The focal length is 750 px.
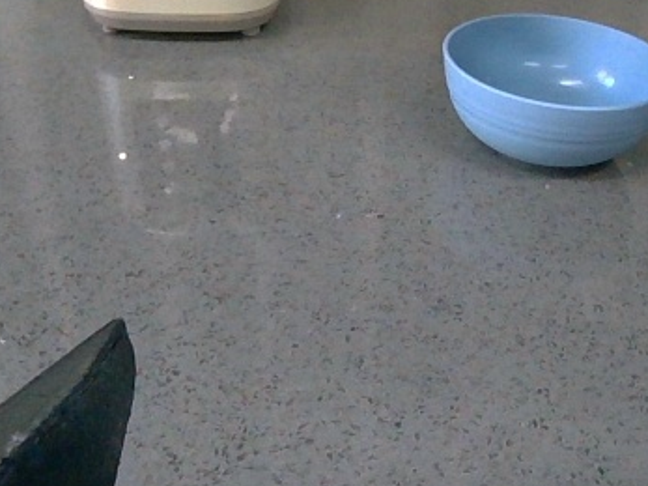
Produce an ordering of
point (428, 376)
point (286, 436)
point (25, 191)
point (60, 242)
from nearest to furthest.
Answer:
point (286, 436), point (428, 376), point (60, 242), point (25, 191)

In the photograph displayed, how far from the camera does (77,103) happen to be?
1.599 ft

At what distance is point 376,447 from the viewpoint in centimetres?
26.8

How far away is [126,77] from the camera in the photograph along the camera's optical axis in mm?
521

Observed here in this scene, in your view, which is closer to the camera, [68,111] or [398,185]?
[398,185]

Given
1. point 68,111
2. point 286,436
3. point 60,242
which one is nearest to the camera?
point 286,436

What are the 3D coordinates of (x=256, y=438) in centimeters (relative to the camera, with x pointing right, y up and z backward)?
(-2.3, -6.9, -27.1)

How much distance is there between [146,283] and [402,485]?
149mm

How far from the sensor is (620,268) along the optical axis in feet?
1.150

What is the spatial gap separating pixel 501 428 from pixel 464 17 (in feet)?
1.475

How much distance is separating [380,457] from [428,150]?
221 millimetres

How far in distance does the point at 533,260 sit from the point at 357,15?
1.143ft

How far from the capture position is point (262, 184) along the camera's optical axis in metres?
0.408

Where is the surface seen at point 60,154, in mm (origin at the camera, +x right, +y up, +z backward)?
(-151, 51, -433)

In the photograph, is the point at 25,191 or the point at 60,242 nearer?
the point at 60,242

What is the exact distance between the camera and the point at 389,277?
344 millimetres

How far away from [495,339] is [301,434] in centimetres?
9.4

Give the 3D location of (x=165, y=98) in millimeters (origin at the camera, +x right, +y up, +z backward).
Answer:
(-104, 96, -494)

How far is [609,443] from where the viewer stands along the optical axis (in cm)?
26.8

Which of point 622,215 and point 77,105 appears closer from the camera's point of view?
point 622,215

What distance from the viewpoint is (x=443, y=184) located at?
40.8 centimetres

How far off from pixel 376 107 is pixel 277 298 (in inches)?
7.77

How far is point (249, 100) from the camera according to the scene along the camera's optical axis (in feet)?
1.615
